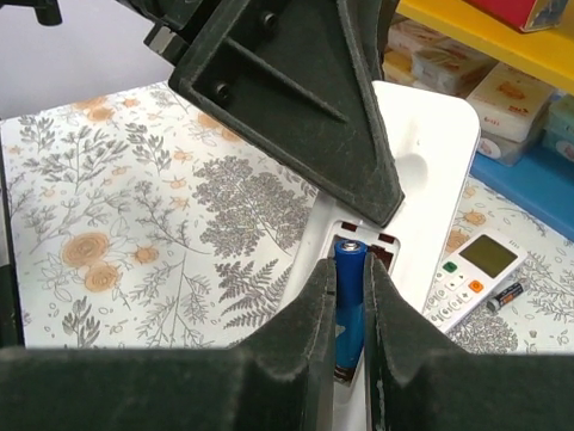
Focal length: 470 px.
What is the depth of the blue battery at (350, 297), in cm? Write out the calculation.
Actual span ≈ 4.0 cm
Endpoints: (350, 240), (350, 375)
Apparent span = 375 − 240 = 135 px
Depth = focal length × actual span / apparent span = 470 × 4.0 / 135 = 13.9 cm
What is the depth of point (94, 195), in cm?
46.2
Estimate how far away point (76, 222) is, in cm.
43.5
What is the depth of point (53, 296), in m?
0.377
